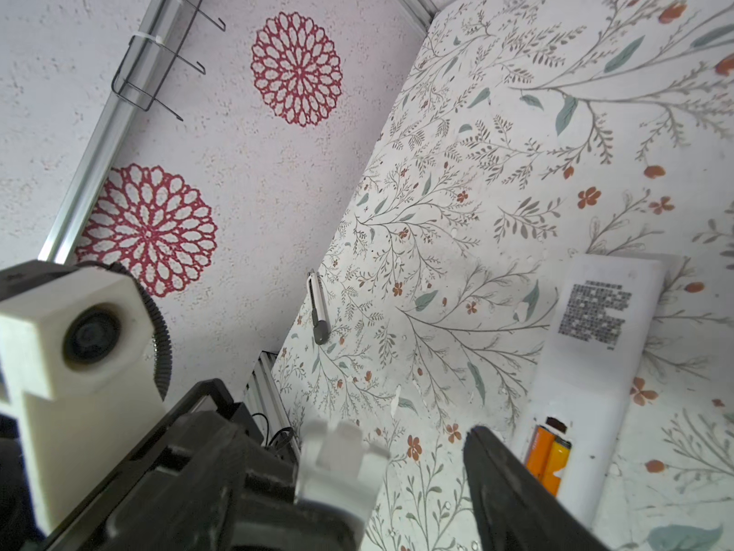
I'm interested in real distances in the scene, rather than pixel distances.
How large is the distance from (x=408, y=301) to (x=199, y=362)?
0.460m

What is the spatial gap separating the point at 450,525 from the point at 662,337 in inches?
7.57

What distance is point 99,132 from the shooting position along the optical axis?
41.5cm

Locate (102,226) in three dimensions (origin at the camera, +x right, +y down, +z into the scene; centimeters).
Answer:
(-41.8, -7.3, 46.8)

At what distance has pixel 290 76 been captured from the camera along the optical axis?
0.546 m

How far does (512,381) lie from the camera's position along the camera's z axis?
24.8 cm

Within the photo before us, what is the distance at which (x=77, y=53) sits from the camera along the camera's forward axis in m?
0.403

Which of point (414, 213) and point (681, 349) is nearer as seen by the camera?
point (681, 349)

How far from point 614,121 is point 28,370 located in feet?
1.211

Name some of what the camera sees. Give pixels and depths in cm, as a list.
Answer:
- remote control [596, 363]: 19.7 cm
- utility knife [318, 310]: 50.3 cm

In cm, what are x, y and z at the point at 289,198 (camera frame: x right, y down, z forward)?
(-15.5, -14.3, 60.1)

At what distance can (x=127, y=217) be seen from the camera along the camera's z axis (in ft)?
1.577

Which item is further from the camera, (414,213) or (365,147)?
(365,147)

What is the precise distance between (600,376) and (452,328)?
0.127 metres

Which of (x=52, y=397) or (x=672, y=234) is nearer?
(x=52, y=397)

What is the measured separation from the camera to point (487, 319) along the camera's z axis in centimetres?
28.1

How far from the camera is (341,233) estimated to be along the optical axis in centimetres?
55.6

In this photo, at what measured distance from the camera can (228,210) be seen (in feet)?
1.813
